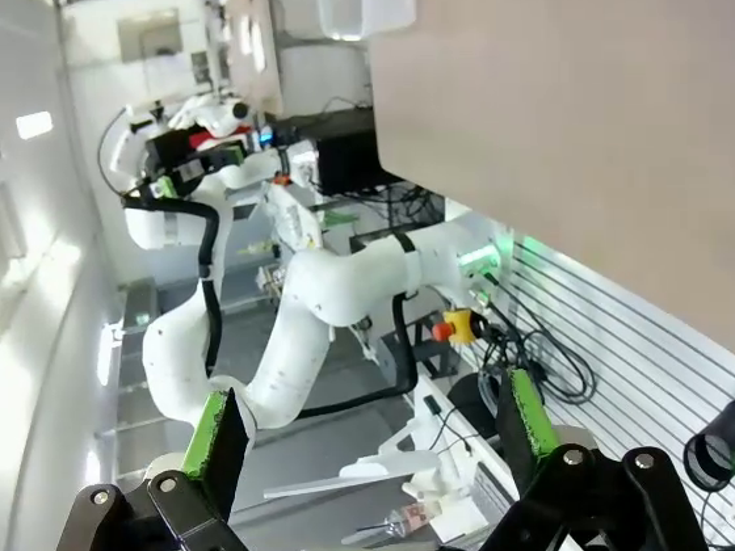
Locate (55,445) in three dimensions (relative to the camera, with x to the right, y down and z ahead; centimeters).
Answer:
(-225.5, 123.3, 280.1)

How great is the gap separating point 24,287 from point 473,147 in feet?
11.578

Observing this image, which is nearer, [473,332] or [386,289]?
[386,289]

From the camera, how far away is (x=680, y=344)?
55.5 centimetres

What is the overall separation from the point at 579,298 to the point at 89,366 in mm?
4290

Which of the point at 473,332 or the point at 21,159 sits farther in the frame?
the point at 21,159

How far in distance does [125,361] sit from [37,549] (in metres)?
2.576

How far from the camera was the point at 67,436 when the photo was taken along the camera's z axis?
301.8cm

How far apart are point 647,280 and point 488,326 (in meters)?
0.560

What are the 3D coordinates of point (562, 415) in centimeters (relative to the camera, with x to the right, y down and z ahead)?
(37.5, 26.6, 83.9)

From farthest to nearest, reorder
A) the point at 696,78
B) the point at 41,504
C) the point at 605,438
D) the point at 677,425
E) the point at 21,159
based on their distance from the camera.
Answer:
the point at 21,159, the point at 41,504, the point at 605,438, the point at 677,425, the point at 696,78

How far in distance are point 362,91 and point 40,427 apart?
3230mm

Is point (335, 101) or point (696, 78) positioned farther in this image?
point (335, 101)

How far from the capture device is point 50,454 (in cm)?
269.0

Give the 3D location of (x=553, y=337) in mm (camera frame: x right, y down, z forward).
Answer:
(337, 112, 819)

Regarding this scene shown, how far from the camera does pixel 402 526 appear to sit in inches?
50.66

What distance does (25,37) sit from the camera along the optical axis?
126.36 inches

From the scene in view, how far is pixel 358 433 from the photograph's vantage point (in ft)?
12.596

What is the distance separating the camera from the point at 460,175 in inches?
29.02

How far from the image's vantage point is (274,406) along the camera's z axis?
33.66 inches

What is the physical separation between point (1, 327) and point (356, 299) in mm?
2946

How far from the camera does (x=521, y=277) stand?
2.872ft

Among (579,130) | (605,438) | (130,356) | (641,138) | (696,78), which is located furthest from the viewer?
(130,356)
